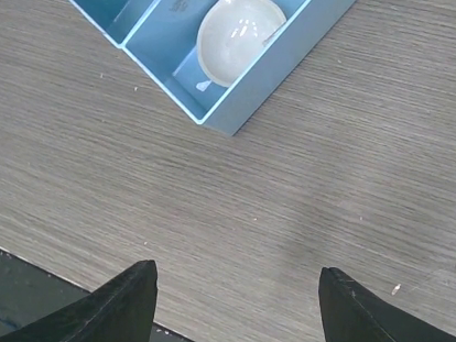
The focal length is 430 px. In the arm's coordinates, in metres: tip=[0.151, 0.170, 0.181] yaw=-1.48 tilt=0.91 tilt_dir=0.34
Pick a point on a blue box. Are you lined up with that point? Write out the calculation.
Blue box: at (150, 9)
Spot straight below the gripper: (311, 249)
Offset right in the image ≈ -0.086 m
Offset up in the image ≈ 0.147 m
Image right, in the arm's axes = (cos(yaw), sin(yaw)) = (cos(-1.48), sin(-1.48)) = (0.091, -0.996)
Image up, in the arm's axes = (-sin(yaw), cos(yaw)) = (0.996, 0.091)
Move = offset right × image right + offset up × image up = -0.086 × (0.091, -0.996) + 0.147 × (0.996, 0.091) = (0.139, 0.099) m
New position = tip + move = (0.151, 0.170) + (0.139, 0.099) = (0.290, 0.269) m
Distance to move = √(0.139² + 0.099²) = 0.171 m
Lined up (within 0.02 m)? 0.171 ≥ 0.02, so no
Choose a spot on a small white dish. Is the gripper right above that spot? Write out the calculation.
Small white dish: at (236, 31)
Spot straight below the gripper: (311, 249)
Offset right in the image ≈ -0.049 m
Offset up in the image ≈ 0.151 m
Image right, in the arm's axes = (cos(yaw), sin(yaw)) = (cos(-1.48), sin(-1.48)) = (0.091, -0.996)
Image up, in the arm's axes = (-sin(yaw), cos(yaw)) = (0.996, 0.091)
Move = offset right × image right + offset up × image up = -0.049 × (0.091, -0.996) + 0.151 × (0.996, 0.091) = (0.146, 0.063) m
New position = tip + move = (0.151, 0.170) + (0.146, 0.063) = (0.297, 0.233) m
Distance to move = √(0.146² + 0.063²) = 0.159 m
Lined up (within 0.02 m)? 0.159 ≥ 0.02, so no
